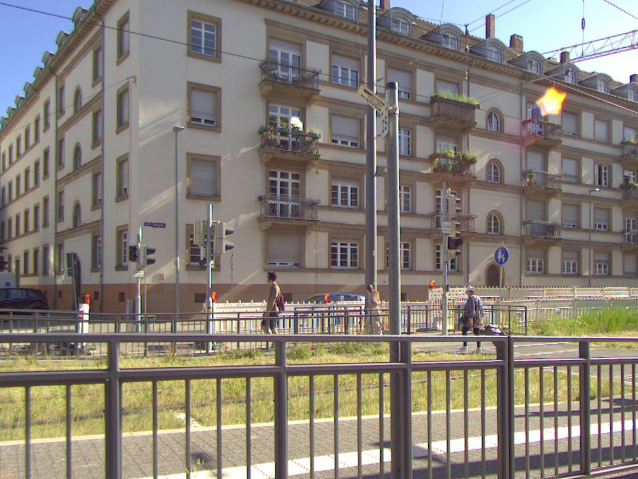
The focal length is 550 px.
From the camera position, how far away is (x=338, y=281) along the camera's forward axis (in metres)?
29.1

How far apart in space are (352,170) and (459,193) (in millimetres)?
7764

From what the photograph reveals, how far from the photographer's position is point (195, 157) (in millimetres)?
25847

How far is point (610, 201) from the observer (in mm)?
41381

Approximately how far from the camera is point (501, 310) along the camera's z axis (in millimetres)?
19248

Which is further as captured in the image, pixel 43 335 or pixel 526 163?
pixel 526 163

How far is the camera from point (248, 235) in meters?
26.7

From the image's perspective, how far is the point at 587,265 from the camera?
39605 millimetres

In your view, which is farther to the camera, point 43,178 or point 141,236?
point 43,178

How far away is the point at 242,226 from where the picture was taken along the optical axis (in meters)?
26.5

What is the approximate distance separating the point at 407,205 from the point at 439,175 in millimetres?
2694

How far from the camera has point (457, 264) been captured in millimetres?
33386

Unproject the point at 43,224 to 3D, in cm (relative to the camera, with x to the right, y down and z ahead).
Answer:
(-1879, -98, 3749)

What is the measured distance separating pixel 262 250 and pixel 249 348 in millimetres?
15304

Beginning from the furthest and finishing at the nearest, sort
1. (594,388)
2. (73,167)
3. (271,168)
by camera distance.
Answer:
1. (73,167)
2. (271,168)
3. (594,388)

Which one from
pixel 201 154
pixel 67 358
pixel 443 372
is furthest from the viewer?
pixel 201 154

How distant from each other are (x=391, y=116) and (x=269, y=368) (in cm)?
751

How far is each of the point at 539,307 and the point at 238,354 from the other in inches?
473

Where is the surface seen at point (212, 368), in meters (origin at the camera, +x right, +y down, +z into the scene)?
(-1.89, 2.20, 9.60)

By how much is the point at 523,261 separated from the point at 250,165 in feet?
65.9

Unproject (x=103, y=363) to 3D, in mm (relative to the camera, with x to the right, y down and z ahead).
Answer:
(-3924, 2163, 9860)

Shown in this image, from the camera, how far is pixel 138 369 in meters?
9.59
